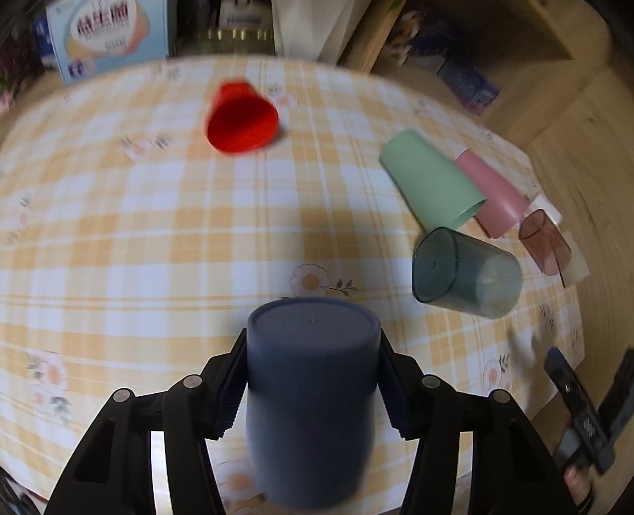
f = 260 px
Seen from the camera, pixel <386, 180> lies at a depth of 10.3 in.
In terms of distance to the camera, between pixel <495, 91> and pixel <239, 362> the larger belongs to pixel <495, 91>.
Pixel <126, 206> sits 6.9 in from the camera.
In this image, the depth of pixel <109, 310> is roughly 5.6 in.
